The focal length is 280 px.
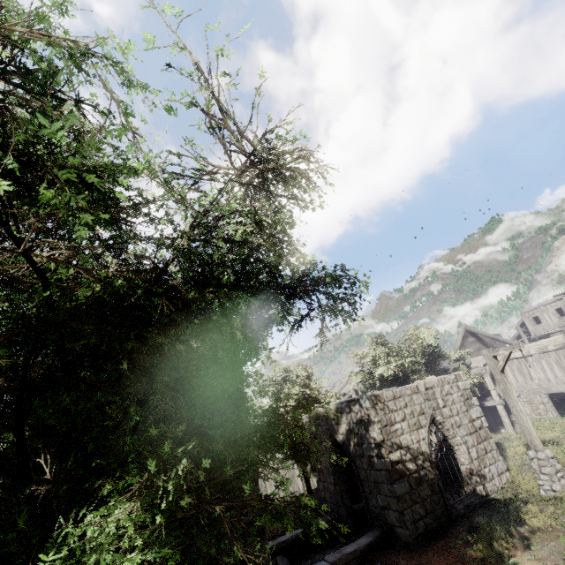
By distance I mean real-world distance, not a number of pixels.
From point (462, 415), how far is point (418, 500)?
14.3 ft

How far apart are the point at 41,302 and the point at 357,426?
11740 mm

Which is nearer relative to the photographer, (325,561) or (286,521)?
(286,521)

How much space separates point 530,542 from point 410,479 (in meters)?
3.28

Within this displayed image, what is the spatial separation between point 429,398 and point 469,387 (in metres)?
2.69

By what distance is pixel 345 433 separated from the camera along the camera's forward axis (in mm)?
12258

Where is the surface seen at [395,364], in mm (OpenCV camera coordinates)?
(8019, 5817, 20125)

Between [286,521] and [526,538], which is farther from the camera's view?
[526,538]

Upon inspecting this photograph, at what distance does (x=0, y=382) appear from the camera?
2555 mm

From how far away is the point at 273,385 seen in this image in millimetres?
20641

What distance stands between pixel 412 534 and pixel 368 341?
50.4ft

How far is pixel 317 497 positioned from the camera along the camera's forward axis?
1745 centimetres

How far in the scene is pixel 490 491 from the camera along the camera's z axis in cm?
1118

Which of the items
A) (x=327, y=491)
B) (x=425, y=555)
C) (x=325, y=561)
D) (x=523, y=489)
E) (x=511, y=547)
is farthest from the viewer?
(x=327, y=491)

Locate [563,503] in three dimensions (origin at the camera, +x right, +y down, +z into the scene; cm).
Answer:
(832, 654, 836)

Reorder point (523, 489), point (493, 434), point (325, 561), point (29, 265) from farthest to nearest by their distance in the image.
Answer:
point (493, 434) → point (523, 489) → point (325, 561) → point (29, 265)

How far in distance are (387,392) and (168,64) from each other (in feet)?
40.2

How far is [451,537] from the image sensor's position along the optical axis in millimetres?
9000

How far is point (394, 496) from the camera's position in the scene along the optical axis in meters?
9.79

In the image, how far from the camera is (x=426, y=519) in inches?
383

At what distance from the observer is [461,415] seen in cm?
1239

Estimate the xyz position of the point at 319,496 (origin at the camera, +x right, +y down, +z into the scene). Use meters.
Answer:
(2.27, 13.27, 17.52)

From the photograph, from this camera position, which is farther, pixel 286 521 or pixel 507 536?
pixel 507 536
